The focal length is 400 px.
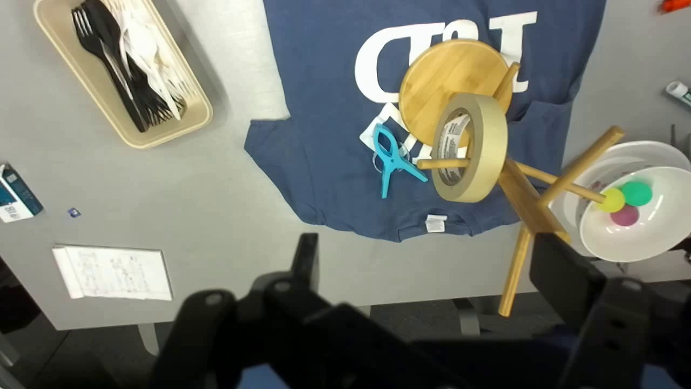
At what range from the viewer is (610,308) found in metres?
0.10

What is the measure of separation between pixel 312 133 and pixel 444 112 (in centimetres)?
24.6

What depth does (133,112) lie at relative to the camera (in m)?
0.59

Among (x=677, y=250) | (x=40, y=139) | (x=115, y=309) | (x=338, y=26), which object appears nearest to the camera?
(x=338, y=26)

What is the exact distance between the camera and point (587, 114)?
0.60 meters

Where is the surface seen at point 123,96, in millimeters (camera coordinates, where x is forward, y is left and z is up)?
(582, 327, 145)

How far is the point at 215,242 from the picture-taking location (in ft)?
2.46

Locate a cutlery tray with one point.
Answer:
(203, 115)

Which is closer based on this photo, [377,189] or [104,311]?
[377,189]

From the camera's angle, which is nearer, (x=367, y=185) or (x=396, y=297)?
(x=367, y=185)

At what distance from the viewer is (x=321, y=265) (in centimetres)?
77.7

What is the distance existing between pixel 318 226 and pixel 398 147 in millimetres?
212

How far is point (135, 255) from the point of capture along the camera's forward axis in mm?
763

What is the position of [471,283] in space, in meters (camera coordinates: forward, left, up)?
(0.794, -0.249, -0.177)

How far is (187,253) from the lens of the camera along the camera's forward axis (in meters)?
0.77

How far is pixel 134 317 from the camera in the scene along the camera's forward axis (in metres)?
0.86

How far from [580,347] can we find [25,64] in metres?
0.75

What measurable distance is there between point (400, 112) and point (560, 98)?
230 millimetres
